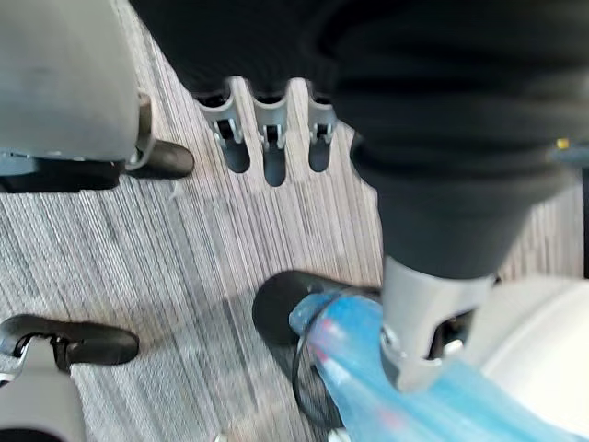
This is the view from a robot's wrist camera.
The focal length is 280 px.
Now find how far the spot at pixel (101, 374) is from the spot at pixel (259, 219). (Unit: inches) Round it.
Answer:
It's about 15 in.
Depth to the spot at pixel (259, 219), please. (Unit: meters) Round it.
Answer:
About 0.58 m from the camera.
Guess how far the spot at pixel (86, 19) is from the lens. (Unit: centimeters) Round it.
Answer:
Maybe 13 cm.
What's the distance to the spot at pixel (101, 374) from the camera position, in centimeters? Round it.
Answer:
Estimated at 48 cm.
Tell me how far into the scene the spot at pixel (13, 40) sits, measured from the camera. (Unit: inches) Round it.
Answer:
That's 4 in.
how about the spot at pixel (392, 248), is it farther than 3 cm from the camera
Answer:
yep
